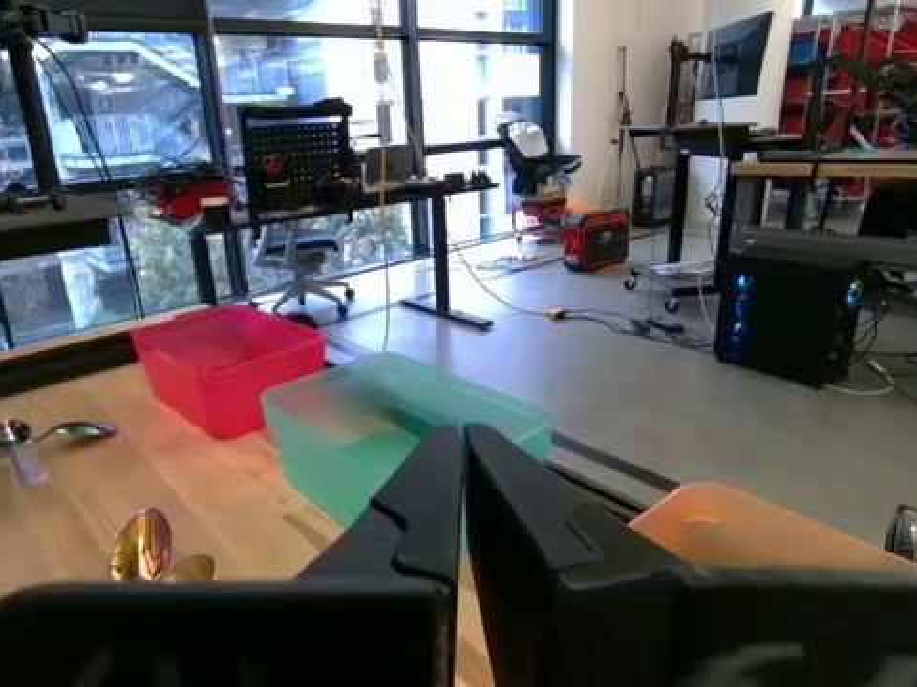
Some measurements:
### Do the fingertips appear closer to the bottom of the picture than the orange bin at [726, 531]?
No.

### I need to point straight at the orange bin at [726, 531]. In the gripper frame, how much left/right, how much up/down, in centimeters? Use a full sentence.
It's 15.1 cm right and 14.0 cm down in the gripper's frame.

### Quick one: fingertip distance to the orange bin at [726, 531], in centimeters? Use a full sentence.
Measured at the fingertips, my distance to the orange bin is 26.1 cm.

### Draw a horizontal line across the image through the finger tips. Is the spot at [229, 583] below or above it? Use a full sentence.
In the image, the spot at [229, 583] is below the finger tips.

